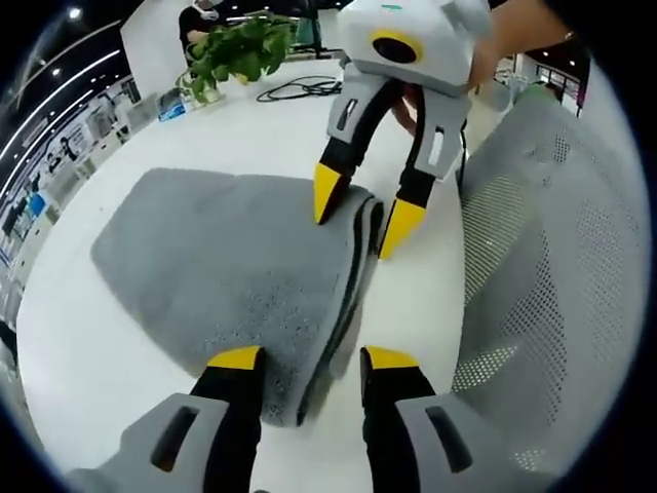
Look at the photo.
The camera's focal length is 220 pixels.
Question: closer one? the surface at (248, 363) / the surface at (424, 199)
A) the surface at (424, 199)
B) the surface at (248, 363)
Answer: B

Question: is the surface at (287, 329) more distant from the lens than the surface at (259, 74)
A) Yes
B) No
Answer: B

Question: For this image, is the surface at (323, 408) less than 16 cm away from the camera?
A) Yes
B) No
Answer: A

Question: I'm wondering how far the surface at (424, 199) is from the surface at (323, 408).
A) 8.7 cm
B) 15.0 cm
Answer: B

